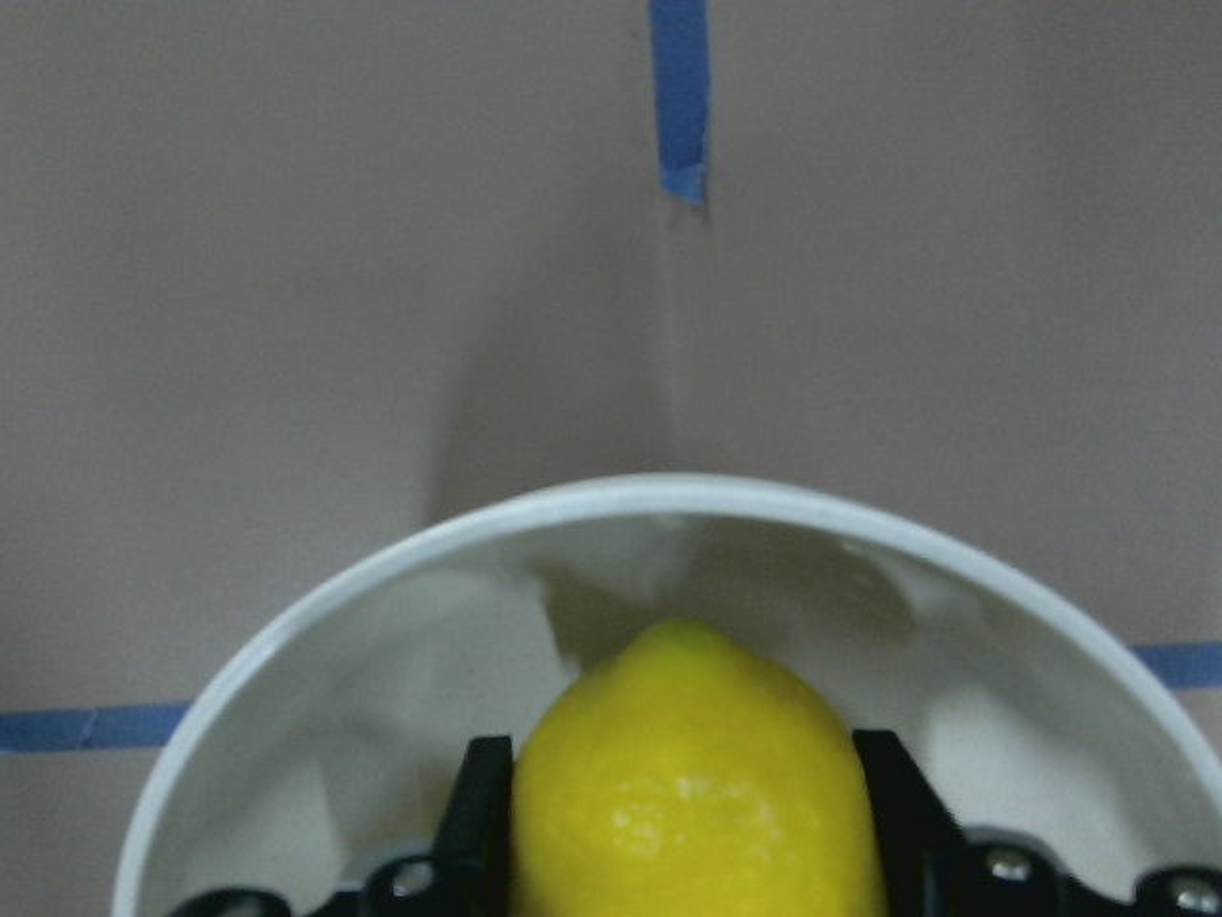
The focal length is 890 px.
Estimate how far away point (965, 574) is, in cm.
16.5
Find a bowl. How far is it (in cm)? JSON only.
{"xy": [316, 755], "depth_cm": 14.6}
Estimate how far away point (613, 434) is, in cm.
16.9
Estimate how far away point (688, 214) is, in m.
0.159
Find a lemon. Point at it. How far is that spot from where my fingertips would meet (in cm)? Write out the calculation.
Where the fingertips would meet: pixel (680, 778), depth ≈ 16.0 cm
Lemon: pixel (690, 784), depth ≈ 12.6 cm
Forward = object depth − fingertip depth = 12.6 − 16.0 = -3.4 cm
Right of the fingertips ≈ -0.1 cm
Down from the fingertips ≈ -1.1 cm
Total distance = √(forward² + right² + down²) = √((-3.4)² + (-0.1)² + (-1.1)²) = 3.6 cm
